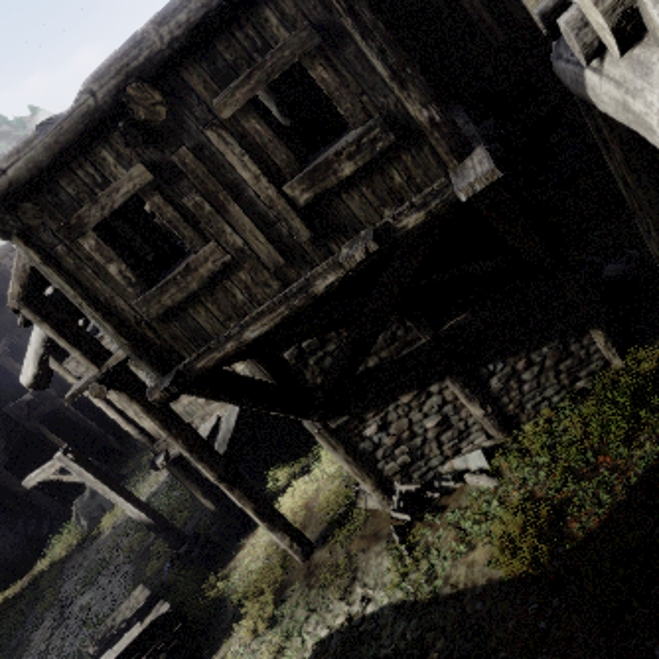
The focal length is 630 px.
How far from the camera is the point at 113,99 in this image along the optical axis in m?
6.84

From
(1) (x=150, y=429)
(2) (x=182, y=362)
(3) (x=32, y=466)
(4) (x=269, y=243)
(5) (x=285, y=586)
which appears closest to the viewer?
(4) (x=269, y=243)

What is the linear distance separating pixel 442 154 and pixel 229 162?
2342 millimetres

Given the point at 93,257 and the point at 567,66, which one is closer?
the point at 567,66

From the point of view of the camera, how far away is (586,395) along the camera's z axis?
10384 millimetres

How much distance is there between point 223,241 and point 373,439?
5262 mm

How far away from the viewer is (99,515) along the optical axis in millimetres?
24696

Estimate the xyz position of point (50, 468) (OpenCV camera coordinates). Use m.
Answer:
(-5.91, 2.97, 15.09)

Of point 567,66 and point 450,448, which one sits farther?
point 450,448

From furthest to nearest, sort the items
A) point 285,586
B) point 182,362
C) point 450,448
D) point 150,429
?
1. point 150,429
2. point 285,586
3. point 450,448
4. point 182,362

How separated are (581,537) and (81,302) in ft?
22.6

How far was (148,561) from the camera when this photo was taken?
1906cm

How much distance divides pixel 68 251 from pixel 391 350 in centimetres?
499

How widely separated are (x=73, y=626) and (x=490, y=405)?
1465 cm

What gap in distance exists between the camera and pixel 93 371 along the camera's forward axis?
11.2 m

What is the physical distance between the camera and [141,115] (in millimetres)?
6908

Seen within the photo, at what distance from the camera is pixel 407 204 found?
7024mm

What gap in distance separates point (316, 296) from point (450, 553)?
16.1ft

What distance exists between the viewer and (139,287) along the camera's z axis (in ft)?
25.8

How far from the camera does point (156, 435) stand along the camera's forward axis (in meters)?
15.1

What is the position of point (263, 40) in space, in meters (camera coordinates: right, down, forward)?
(-0.64, -2.97, 6.49)

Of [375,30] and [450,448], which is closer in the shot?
[375,30]

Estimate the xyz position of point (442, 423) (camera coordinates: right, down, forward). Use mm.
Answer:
(2049, 1640, 11093)
